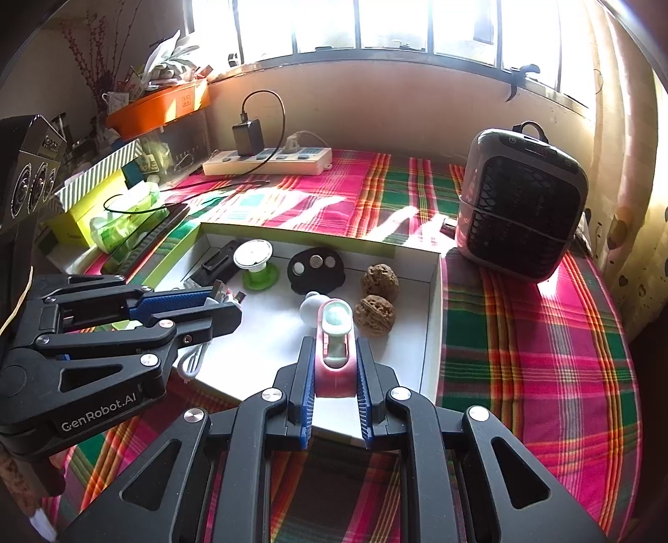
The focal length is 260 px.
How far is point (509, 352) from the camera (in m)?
0.161
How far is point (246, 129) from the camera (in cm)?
37.8
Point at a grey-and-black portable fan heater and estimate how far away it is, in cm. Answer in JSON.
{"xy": [522, 196], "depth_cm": 15.6}
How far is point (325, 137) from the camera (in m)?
0.493
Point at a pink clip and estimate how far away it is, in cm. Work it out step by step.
Location: (335, 338)
Edge pixels: (315, 348), (355, 348)
Apparent size = 355 - 315 = 40 px
Real size ≈ 1.7 cm
Distance = focal length × real size / apparent size = 260 × 1.7 / 40 = 11.1 cm
